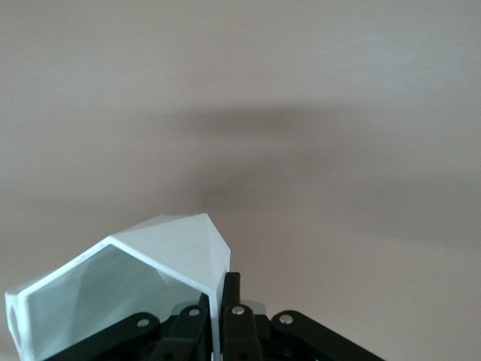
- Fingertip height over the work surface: 18.7 centimeters.
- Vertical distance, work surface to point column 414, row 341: 0.0 centimeters.
